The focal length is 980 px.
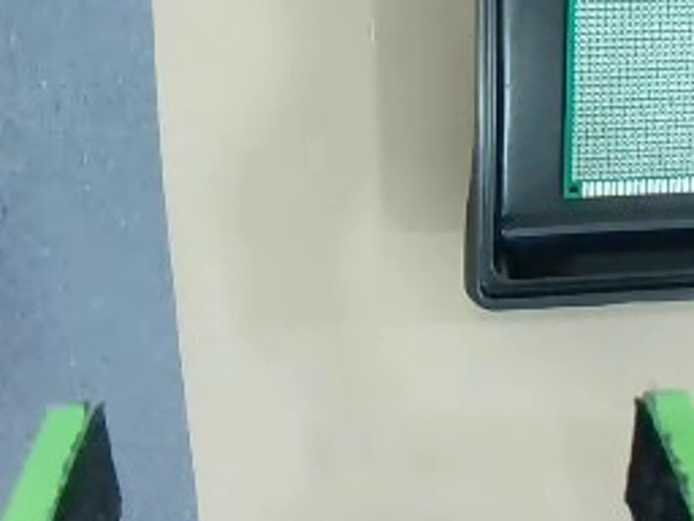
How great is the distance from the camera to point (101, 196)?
129.6 cm

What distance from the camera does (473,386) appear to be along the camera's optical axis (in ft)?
1.178

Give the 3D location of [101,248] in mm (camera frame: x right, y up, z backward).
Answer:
(-342, 12, -1334)

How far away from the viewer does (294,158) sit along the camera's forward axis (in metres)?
0.318

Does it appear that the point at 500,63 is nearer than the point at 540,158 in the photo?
Yes

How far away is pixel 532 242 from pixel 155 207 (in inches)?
40.59

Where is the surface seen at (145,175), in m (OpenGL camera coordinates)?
(-0.269, 0.110, -1.277)

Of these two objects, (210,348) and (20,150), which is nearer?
(210,348)

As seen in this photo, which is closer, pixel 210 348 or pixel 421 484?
pixel 210 348

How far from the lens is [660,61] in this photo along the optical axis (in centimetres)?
29.6

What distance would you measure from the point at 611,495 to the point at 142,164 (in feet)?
3.243

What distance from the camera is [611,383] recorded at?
35.8 centimetres

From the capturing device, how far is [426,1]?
29.1 cm

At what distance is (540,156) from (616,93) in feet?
0.105

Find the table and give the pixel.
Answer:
(315, 1)

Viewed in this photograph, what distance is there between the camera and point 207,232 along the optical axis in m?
0.331

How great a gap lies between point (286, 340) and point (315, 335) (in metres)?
0.011

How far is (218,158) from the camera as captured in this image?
0.318 m
